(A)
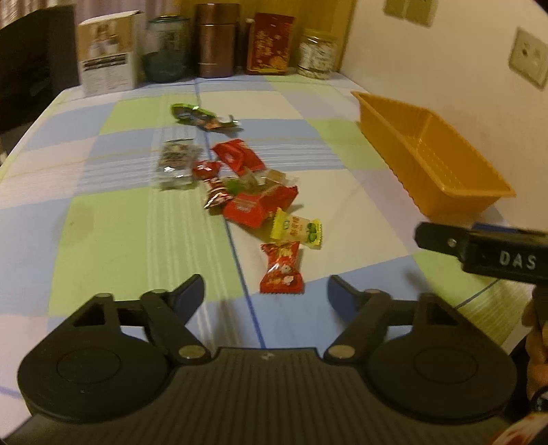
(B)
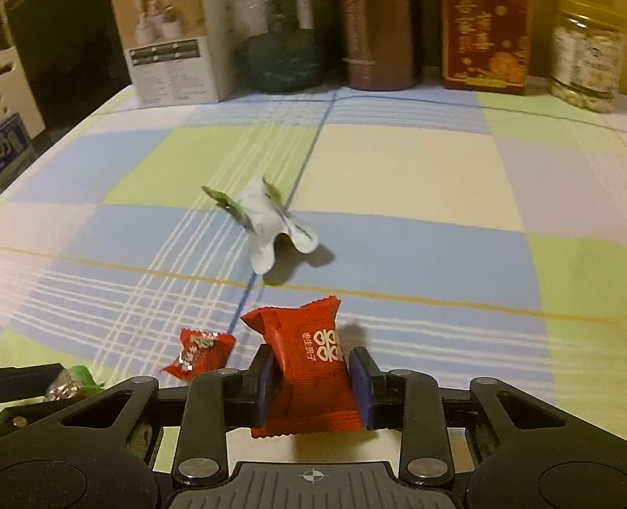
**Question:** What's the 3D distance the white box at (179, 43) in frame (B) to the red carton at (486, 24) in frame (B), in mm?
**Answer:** about 363 millimeters

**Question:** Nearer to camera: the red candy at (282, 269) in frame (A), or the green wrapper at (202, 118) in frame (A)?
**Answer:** the red candy

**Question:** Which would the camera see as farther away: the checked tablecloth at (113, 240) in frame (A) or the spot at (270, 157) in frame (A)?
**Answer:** the spot at (270, 157) in frame (A)

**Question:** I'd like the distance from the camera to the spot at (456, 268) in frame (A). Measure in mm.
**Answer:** about 227 millimeters

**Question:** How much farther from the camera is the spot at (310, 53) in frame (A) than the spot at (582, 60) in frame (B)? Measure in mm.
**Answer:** 229 millimeters

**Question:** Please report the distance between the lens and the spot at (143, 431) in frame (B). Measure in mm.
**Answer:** about 71 millimeters

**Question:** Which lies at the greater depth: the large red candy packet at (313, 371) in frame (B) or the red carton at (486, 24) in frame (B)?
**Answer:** the red carton

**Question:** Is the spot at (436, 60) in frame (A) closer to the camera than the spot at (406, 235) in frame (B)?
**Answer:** no

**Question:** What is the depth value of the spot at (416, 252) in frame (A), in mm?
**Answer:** about 239 millimeters

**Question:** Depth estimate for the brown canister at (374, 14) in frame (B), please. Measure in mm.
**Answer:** about 377 millimeters

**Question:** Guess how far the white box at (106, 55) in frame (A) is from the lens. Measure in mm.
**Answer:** about 385 millimeters

